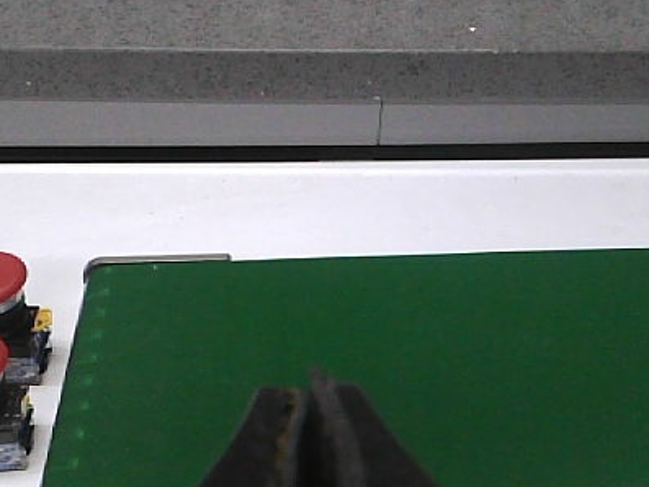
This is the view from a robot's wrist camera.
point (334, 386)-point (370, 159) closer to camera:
point (334, 386)
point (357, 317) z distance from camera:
0.410 m
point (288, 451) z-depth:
0.094 m
